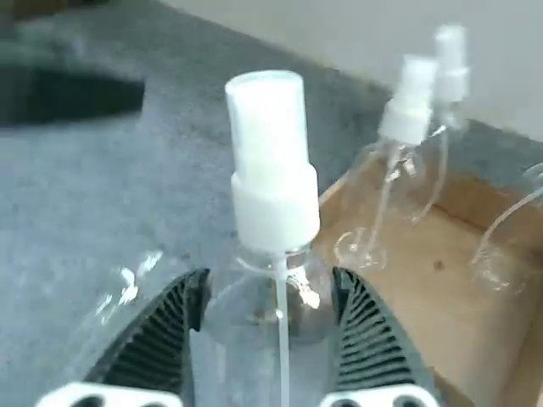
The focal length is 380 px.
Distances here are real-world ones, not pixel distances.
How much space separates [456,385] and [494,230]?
124mm

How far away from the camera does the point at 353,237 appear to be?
280mm

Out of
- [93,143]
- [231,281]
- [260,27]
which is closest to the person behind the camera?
[231,281]

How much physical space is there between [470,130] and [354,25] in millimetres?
171

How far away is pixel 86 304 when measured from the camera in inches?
9.21

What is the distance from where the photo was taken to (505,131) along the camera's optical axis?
0.381 m

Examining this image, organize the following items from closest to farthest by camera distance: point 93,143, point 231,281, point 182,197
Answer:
point 231,281 → point 182,197 → point 93,143

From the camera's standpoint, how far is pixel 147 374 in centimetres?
7.9

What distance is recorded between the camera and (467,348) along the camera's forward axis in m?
0.226

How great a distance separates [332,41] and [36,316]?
15.74 inches

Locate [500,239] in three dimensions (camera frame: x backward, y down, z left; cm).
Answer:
(-28.3, 2.6, -16.1)

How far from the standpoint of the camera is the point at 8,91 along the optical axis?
10.8 centimetres

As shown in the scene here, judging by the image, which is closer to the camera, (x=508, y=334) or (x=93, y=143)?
(x=508, y=334)

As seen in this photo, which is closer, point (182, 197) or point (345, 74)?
point (182, 197)

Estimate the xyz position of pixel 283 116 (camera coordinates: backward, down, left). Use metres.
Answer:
(-0.085, -0.020, -0.001)

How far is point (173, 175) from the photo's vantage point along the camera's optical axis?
1.046ft

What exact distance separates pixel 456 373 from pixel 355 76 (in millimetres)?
340

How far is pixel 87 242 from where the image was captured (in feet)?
0.876

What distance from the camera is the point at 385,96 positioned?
1.393ft

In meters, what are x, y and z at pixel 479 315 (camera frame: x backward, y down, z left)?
(-0.241, 0.070, -0.125)

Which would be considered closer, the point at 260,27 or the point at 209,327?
the point at 209,327

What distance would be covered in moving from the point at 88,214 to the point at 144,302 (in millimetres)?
92

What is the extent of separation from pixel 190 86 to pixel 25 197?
201mm
